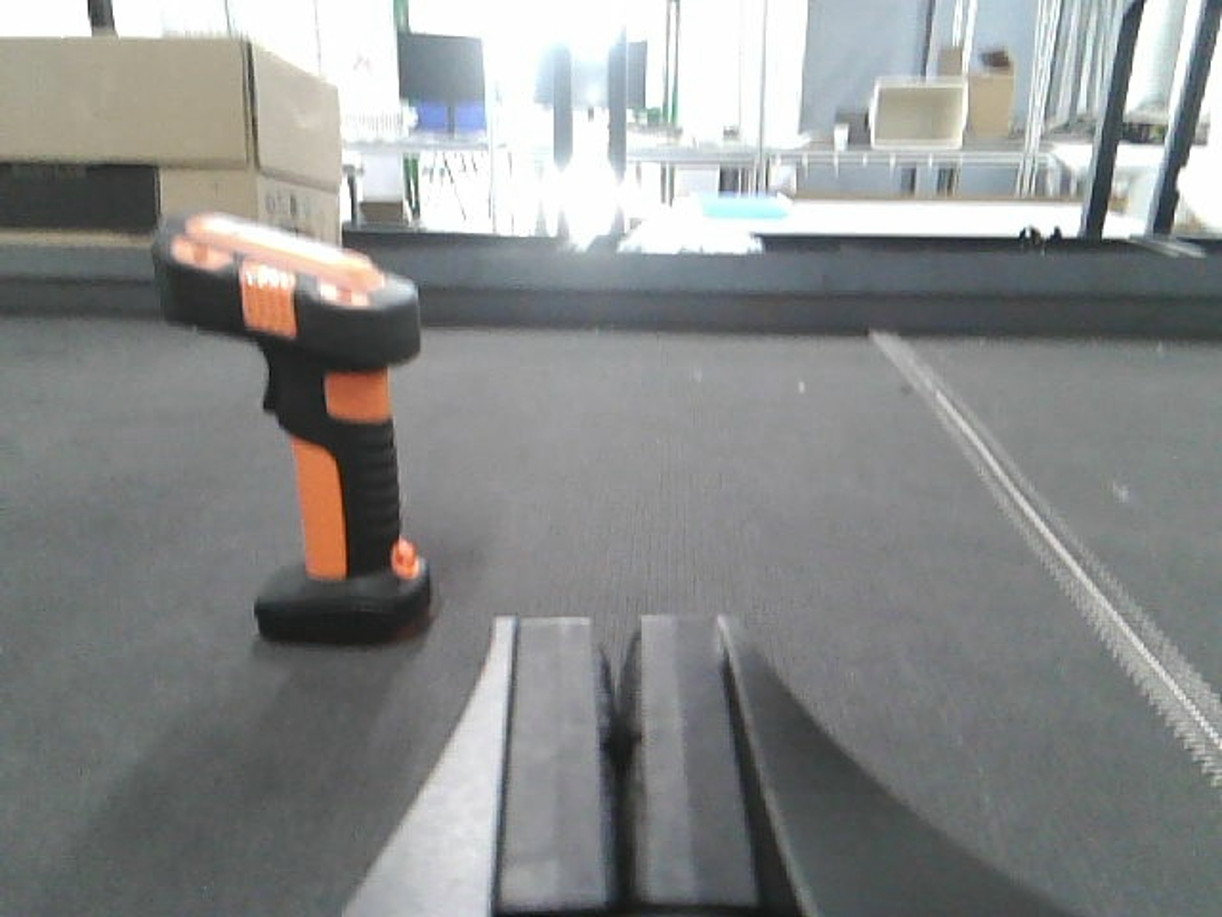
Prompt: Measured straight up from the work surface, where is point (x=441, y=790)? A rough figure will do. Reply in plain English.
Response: Its height is 175mm.

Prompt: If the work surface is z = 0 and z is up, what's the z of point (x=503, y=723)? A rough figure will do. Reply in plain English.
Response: Its height is 176mm.

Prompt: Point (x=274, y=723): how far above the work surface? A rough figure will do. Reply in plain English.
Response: Its height is 0mm.

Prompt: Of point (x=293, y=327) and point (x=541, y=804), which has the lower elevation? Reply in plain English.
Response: Point (x=293, y=327) is lower.

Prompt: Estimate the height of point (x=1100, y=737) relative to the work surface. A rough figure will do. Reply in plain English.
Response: Its height is 0mm.

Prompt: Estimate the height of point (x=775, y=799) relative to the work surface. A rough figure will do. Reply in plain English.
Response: Its height is 178mm.

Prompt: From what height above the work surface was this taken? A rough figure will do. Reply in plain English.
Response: The camera is at 234mm.

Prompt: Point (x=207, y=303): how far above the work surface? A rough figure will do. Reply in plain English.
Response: Its height is 158mm.

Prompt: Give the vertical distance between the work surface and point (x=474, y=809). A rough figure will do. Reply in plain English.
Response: It's 176mm up.

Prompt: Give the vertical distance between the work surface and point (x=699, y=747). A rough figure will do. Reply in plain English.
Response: It's 176mm up.

